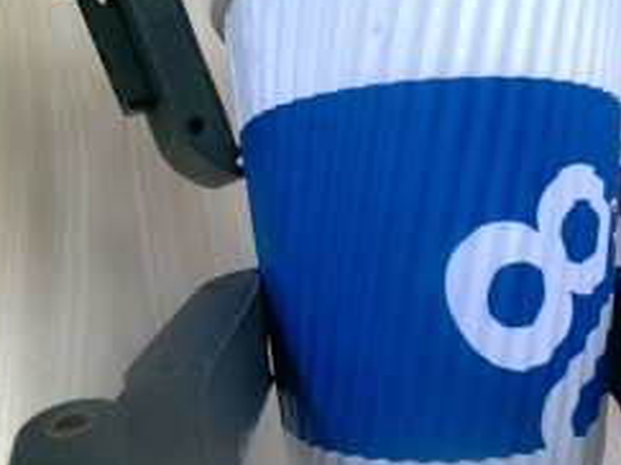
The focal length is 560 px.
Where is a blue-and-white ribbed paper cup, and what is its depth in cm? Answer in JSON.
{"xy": [428, 75], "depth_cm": 6.4}
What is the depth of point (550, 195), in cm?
6.9
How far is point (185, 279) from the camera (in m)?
0.207
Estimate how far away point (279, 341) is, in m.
0.084
